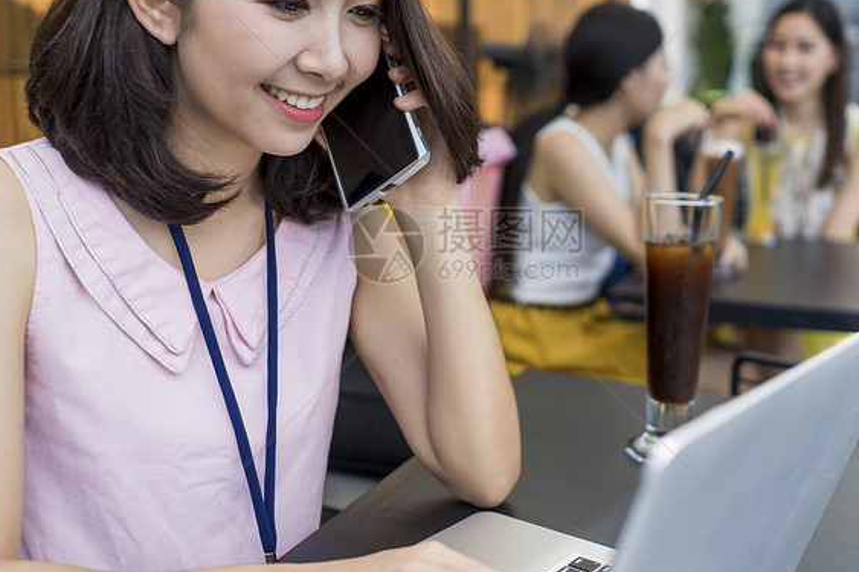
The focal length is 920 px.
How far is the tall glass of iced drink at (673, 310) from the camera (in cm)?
99.6
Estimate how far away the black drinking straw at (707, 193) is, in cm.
99.4
